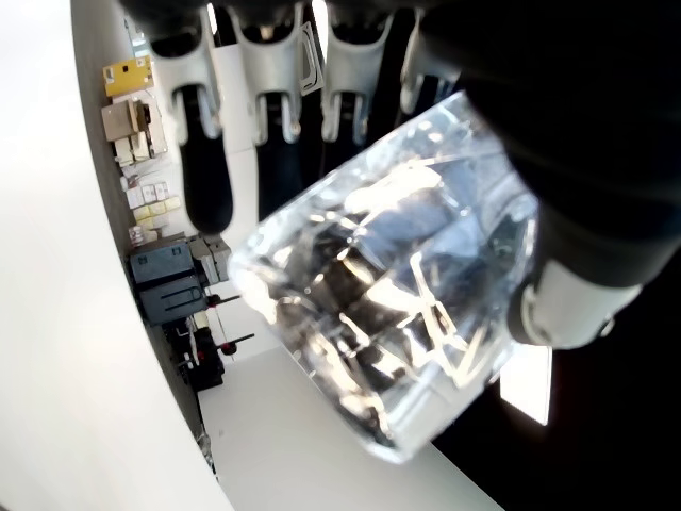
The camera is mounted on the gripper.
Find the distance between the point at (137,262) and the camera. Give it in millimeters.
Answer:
3927 mm
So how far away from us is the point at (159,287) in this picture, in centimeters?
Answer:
399.9 cm
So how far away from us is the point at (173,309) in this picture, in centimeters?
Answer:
409.3 cm
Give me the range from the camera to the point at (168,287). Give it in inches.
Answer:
159.3 in
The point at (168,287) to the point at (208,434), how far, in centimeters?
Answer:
168.5 cm
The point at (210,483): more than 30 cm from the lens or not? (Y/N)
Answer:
Y
